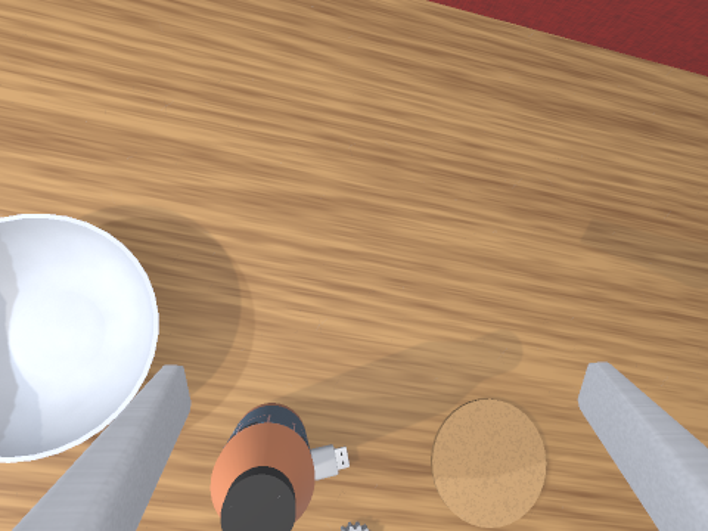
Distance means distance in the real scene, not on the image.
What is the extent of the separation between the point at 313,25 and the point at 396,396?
32.1 centimetres

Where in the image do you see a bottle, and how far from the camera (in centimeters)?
[263, 484], 18.2 centimeters

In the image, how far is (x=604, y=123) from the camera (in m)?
0.417

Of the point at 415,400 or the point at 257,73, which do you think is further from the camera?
the point at 257,73

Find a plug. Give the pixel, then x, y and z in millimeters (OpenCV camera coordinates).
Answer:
[329, 460], at (-17, 140, 317)

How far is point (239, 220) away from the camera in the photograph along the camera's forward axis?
0.348 metres

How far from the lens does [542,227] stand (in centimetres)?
38.7

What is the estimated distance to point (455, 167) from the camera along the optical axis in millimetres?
384

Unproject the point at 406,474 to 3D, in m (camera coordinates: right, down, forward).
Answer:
(0.039, 0.157, 0.333)

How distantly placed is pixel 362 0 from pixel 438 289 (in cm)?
26.9

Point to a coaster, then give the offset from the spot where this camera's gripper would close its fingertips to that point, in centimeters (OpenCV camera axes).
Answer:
(488,462), offset (9.5, 12.0, 22.1)

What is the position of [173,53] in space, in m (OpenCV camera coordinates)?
(-0.147, -0.173, 0.364)

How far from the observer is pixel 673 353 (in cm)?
38.5

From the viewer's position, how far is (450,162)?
38.5 cm

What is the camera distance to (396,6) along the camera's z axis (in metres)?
0.404

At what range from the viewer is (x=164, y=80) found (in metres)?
0.359

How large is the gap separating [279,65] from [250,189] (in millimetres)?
113

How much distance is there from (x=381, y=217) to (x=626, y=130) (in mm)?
258

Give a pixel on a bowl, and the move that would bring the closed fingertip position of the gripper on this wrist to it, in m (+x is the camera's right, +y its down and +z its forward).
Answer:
[21,338], offset (-0.236, 0.018, 0.188)
